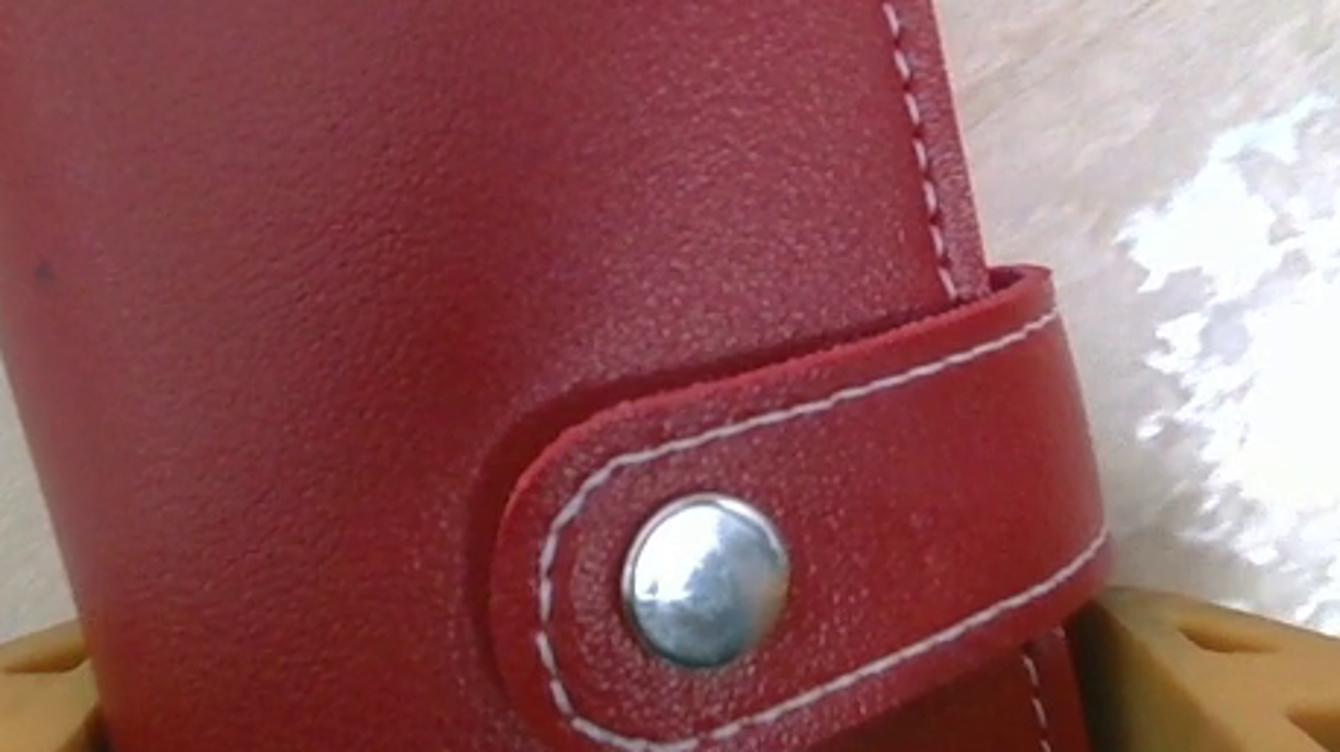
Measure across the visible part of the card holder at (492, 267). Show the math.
Physical span ≈ 5.9 cm
Edge pixels: (53, 518), (991, 266)
Span in pixels = √((991 − 53)² + (518 − 266)²) = 971 px
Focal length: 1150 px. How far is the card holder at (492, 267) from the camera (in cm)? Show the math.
Distance = focal length × physical span ÷ span in pixels = 1150 × 5.9 ÷ 971 = 7.0 cm
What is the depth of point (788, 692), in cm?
6.4
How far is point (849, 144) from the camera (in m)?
0.07
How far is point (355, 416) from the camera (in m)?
0.06
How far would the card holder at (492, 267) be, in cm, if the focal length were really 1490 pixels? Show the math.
Distance = focal length × physical span ÷ span in pixels = 1490 × 5.9 ÷ 971 = 9.1 cm
